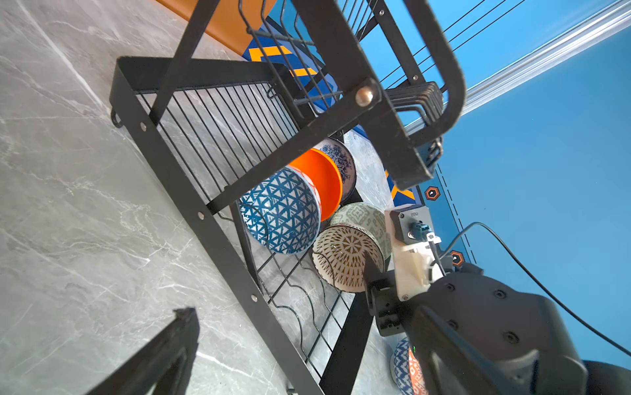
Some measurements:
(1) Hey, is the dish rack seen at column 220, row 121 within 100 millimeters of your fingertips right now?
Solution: No.
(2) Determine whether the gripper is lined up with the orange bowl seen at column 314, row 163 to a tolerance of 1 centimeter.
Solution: No.
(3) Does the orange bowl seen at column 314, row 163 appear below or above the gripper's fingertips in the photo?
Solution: Above.
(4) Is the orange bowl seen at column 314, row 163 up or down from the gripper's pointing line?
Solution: down
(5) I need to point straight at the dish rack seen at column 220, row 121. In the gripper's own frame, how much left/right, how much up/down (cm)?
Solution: left by 13.2, up by 2.8
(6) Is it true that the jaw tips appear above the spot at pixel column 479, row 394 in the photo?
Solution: Yes.
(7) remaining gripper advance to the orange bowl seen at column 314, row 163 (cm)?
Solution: 25.3
